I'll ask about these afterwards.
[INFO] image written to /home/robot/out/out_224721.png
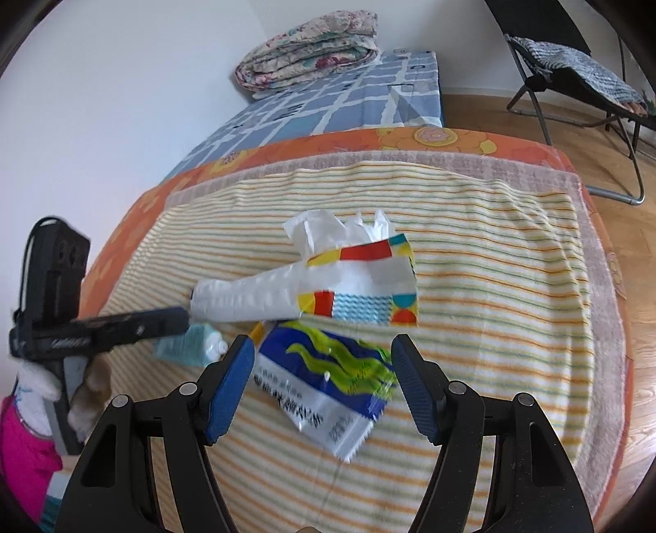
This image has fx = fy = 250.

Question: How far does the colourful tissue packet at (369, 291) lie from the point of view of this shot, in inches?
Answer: about 4.6in

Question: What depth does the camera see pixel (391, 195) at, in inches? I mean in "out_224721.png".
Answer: about 8.4in

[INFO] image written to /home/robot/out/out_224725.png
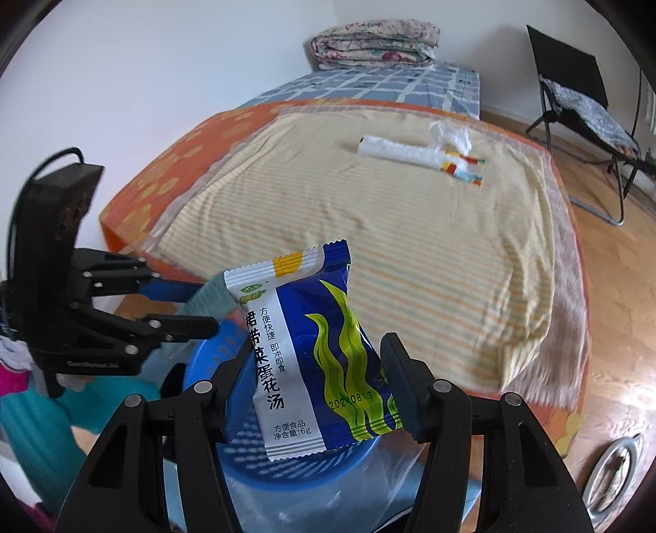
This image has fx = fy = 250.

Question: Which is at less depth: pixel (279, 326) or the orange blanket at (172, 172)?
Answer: pixel (279, 326)

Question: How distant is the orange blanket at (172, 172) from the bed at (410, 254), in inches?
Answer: about 24.3in

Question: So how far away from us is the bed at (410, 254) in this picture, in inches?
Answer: about 9.7in

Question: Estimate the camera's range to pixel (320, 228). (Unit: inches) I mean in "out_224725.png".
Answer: about 11.3in

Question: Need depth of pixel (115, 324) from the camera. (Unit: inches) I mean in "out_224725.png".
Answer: about 4.3in

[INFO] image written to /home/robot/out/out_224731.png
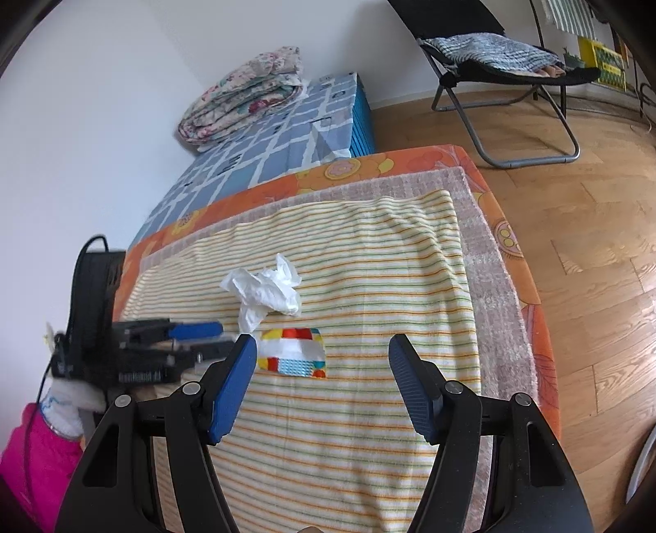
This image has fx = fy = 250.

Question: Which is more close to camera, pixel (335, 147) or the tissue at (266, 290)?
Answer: the tissue at (266, 290)

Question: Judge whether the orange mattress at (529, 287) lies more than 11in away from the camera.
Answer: no

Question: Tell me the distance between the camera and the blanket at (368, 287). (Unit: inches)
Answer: about 8.7in

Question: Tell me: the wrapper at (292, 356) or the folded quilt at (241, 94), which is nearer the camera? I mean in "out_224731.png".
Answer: the wrapper

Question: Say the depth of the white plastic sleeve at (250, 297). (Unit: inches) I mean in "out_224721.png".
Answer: about 6.2in

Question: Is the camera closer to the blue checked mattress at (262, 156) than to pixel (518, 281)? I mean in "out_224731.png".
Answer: no

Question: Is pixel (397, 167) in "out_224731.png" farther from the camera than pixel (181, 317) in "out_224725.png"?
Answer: yes

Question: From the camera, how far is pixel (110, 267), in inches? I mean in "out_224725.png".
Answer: about 6.0in

